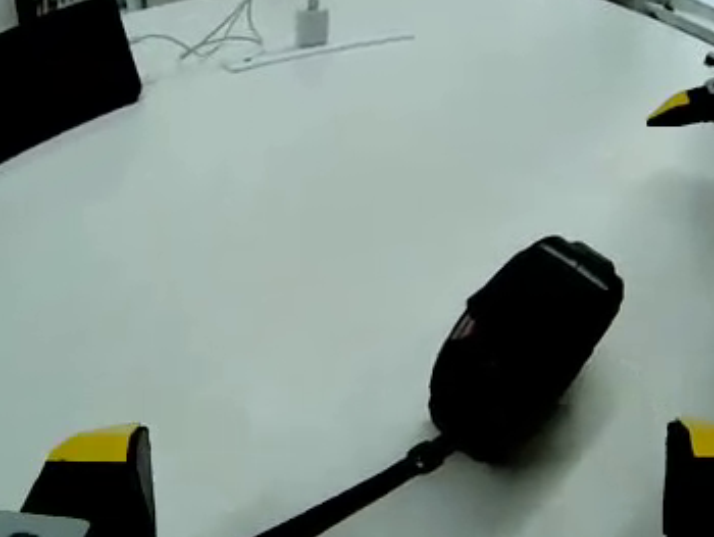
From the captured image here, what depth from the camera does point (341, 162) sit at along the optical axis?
336 mm

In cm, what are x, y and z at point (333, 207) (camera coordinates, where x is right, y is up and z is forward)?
(-1.7, 4.2, 29.7)

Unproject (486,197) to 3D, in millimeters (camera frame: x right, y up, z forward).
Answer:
(95, 52, 308)

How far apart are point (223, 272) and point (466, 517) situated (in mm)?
184

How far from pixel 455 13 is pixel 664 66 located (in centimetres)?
46.9

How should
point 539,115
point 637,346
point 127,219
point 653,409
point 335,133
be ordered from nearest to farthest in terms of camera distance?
1. point 653,409
2. point 637,346
3. point 127,219
4. point 335,133
5. point 539,115

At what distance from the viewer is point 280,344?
0.718 feet

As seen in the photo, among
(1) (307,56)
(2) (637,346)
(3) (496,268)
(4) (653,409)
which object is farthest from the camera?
(1) (307,56)

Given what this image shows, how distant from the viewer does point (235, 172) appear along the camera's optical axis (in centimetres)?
32.5

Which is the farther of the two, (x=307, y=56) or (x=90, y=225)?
(x=307, y=56)

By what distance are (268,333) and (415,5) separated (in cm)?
85.7

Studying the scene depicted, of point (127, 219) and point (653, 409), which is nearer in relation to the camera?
point (653, 409)

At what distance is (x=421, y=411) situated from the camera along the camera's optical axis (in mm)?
193

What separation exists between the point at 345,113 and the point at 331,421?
0.993 ft

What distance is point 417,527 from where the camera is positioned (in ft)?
0.51

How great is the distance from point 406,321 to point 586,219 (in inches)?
6.67

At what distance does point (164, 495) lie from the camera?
0.523ft

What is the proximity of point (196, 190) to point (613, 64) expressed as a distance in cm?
71.6

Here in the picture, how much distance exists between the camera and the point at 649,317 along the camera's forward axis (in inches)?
8.82

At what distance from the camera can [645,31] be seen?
38.13 inches

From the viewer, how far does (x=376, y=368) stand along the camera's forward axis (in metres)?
0.21

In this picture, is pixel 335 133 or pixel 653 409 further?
pixel 335 133

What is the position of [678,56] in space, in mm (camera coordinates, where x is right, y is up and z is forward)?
(807, 530, 785)
